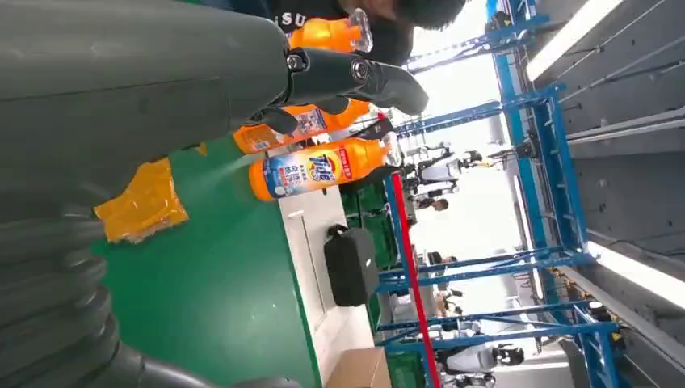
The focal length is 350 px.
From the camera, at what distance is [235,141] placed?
635 millimetres

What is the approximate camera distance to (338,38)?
0.516 meters

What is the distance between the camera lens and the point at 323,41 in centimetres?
51.7

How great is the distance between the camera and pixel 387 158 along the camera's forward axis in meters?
0.635
